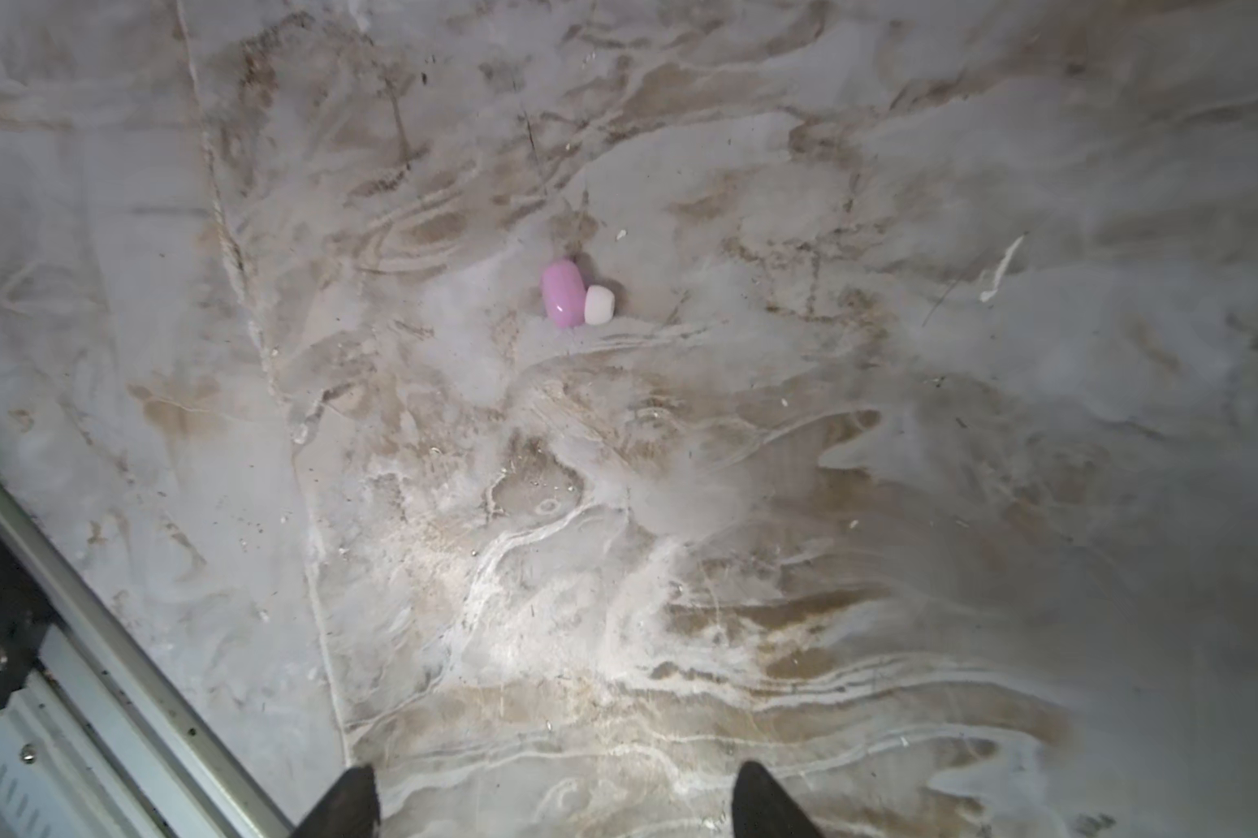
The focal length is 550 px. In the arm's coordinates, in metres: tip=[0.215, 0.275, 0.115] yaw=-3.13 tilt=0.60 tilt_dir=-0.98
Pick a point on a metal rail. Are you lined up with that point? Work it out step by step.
Metal rail: pixel (74, 643)
Spot straight below the gripper: (650, 646)
Error right in the picture ≈ -0.301 m
Error up in the picture ≈ -0.023 m
Picture right, in the arm's axes = (cos(yaw), sin(yaw)) = (cos(-3.13), sin(-3.13)) = (-1.000, -0.012)
Picture up, in the arm's axes = (-sin(yaw), cos(yaw)) = (0.012, -1.000)
Move = error right * picture right + error up * picture up = -0.301 * (-1.000, -0.012) + (-0.023) * (0.012, -1.000) = (0.301, 0.027) m
Target = tip + move = (0.215, 0.275) + (0.301, 0.027) = (0.516, 0.302) m
Length of the move = sqrt(0.301^2 + 0.027^2) = 0.302 m
Lined up (within 0.02 m)? 0.302 >= 0.02, so no
